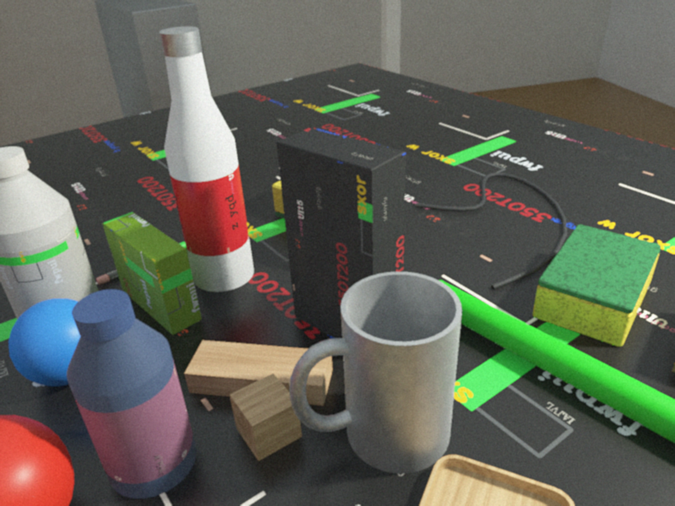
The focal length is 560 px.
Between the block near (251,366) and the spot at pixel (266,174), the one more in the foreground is the block near (251,366).
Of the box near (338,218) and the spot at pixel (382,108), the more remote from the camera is the spot at pixel (382,108).
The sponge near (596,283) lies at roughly 454 millimetres from the camera.
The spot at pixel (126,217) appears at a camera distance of 510 millimetres.
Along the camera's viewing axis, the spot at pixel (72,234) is 451 millimetres out.
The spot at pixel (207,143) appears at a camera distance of 463 millimetres.
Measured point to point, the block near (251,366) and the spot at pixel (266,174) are 394 millimetres apart.
